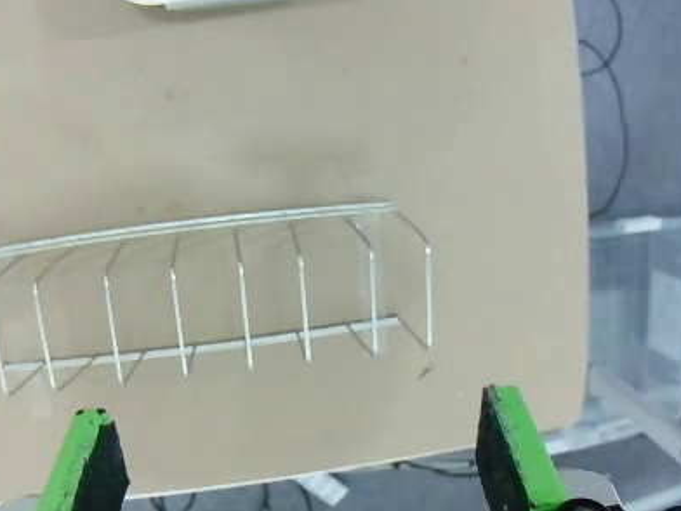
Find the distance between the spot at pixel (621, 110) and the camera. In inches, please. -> Maybe 55.9 in.
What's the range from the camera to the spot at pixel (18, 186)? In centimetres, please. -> That's 40.3 cm.
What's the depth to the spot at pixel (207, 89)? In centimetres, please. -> I'd estimate 41.4 cm.
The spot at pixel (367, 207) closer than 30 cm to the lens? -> No
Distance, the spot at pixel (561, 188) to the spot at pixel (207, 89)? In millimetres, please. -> They're about 275 mm apart.
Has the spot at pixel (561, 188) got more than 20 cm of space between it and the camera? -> Yes
